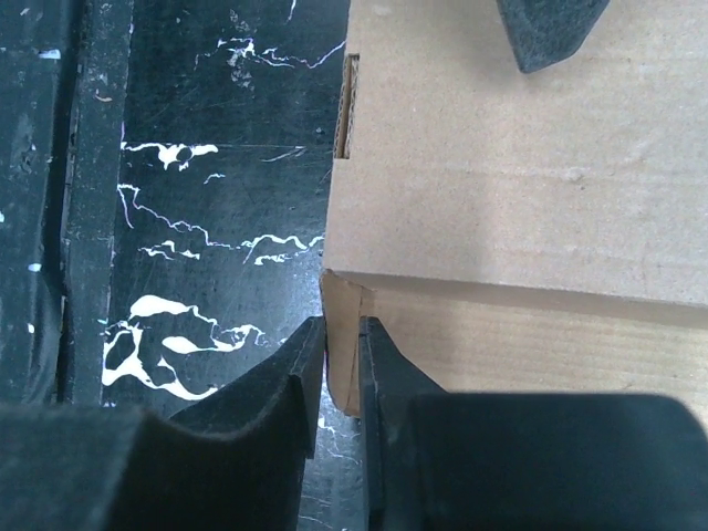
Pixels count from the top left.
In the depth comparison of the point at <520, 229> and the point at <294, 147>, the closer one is the point at <520, 229>.
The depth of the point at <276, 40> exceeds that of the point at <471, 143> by 7.0 cm.
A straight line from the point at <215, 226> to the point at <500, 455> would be 17.9 cm long.
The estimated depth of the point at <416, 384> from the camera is 8.9 cm.
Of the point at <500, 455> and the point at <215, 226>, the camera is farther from the point at <215, 226>.
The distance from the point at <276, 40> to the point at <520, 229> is 13.2 cm.
